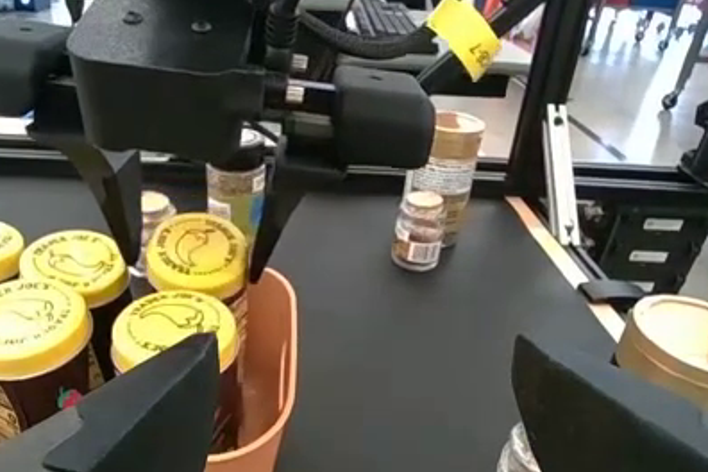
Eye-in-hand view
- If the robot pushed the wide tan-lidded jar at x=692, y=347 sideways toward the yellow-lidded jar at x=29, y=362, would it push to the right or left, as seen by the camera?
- Left
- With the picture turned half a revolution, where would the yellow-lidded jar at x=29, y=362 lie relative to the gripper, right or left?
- Right
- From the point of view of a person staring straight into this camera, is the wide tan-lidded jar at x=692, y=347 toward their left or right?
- Left
